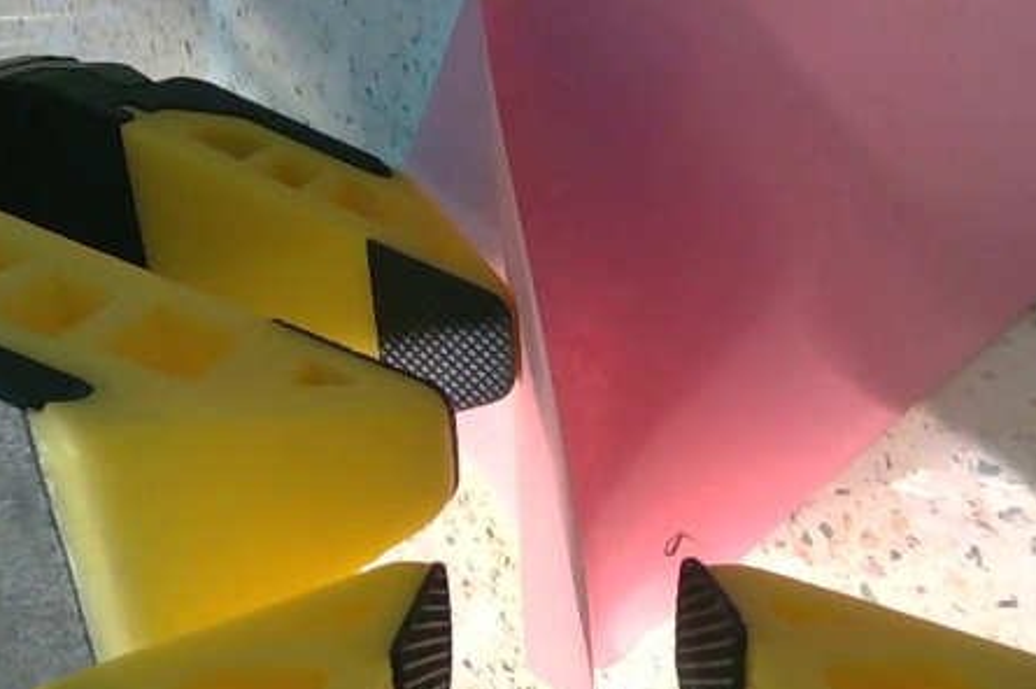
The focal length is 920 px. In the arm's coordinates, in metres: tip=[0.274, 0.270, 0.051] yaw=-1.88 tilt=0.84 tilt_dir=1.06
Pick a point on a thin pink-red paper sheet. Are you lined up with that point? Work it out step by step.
Thin pink-red paper sheet: at (869, 1)
Going straight down, the gripper lands at: (806, 460)
Offset right in the image ≈ 0.005 m
Offset up in the image ≈ 0.058 m
Image right, in the arm's axes = (cos(yaw), sin(yaw)) = (cos(-1.88), sin(-1.88)) = (-0.304, -0.953)
Image up, in the arm's axes = (-sin(yaw), cos(yaw)) = (0.953, -0.304)
Move = offset right × image right + offset up × image up = 0.005 × (-0.304, -0.953) + 0.058 × (0.953, -0.304) = (0.054, -0.022) m
New position = tip + move = (0.274, 0.270) + (0.054, -0.022) = (0.328, 0.248) m
Distance to move = √(0.054² + (-0.022)²) = 0.058 m
Lined up (within 0.02 m)? 0.058 ≥ 0.02, so no
